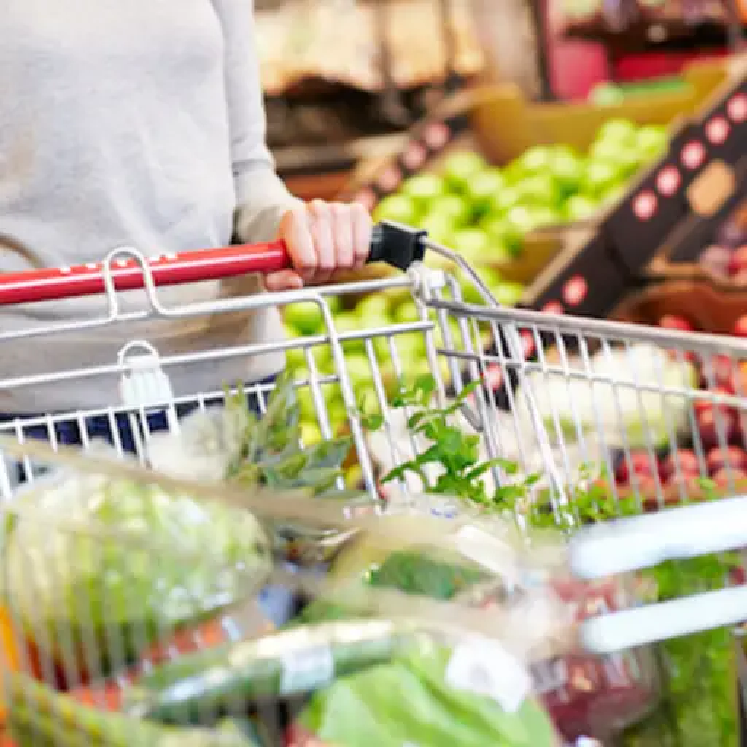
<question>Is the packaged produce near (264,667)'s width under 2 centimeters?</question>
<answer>no</answer>
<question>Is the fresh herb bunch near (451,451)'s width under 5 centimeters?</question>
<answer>no</answer>
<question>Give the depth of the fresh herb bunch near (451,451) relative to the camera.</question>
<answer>250.7 centimeters</answer>
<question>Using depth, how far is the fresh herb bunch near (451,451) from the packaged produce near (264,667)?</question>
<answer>62.7 centimeters</answer>
